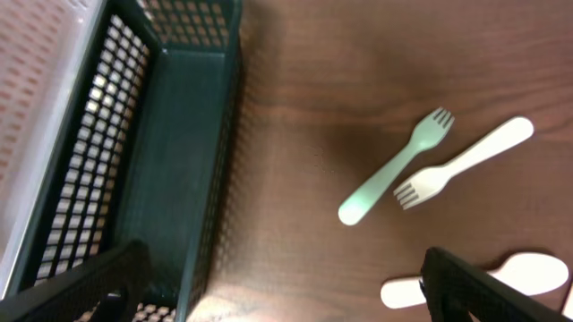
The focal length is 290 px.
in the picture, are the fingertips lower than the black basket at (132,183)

Yes

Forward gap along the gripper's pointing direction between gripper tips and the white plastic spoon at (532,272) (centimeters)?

12.0 cm

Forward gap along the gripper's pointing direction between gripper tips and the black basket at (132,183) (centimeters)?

18.9 cm

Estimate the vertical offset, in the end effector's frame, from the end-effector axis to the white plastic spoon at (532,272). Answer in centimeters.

Down by 12.6 cm

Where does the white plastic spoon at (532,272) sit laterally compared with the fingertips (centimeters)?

Right by 21.9 cm

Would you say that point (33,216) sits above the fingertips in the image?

Yes

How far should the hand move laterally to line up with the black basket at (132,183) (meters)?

Left by 0.158 m

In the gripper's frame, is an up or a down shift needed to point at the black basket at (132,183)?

Down

